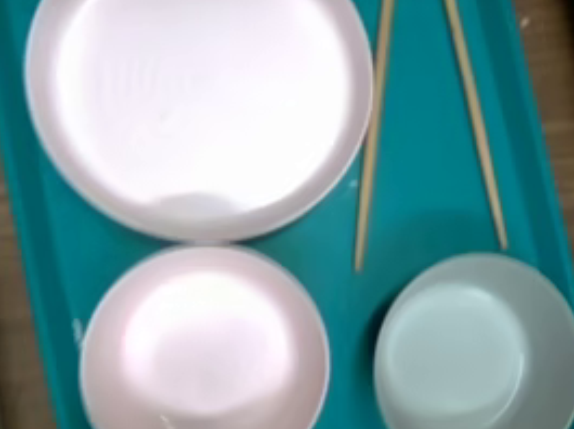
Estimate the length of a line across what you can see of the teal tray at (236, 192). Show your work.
True size ≈ 26.3 cm
Opposite edges: (20, 242), (470, 139)
Size in pixels = sqrt((470 - 20)^2 + (242 - 139)^2) = 462 px
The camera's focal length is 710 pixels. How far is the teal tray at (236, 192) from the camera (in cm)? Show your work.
Distance from the camera = focal length * true size / size in pixels = 710 * 26.3 / 462 = 40.4 cm
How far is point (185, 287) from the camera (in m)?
0.371
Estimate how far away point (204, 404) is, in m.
0.383
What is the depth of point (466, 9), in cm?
44.4
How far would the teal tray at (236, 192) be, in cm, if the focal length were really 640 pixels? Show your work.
Distance from the camera = focal length * true size / size in pixels = 640 * 26.3 / 462 = 36.4 cm
